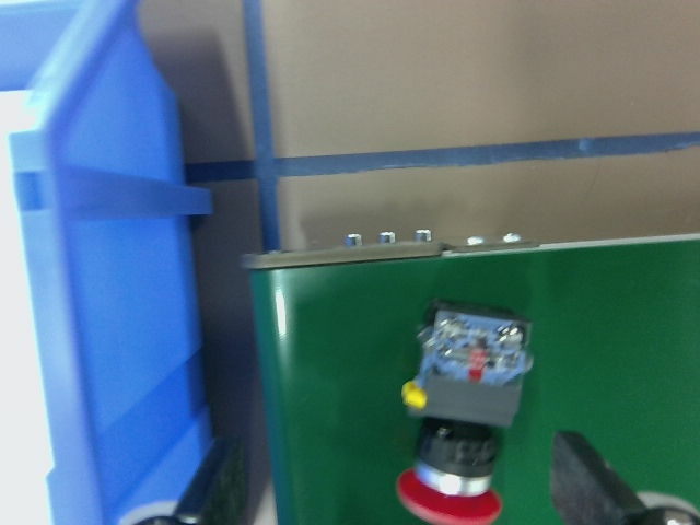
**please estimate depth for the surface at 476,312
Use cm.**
19.5 centimetres, roughly.

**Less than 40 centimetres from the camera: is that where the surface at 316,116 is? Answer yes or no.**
Yes

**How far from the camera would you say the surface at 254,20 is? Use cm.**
The camera is 26.0 centimetres from the surface at 254,20.

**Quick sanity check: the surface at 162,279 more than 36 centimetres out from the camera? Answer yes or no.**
No

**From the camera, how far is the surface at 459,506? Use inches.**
Approximately 7.5 inches.

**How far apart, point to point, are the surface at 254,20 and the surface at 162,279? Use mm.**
Roughly 142 millimetres in a straight line.

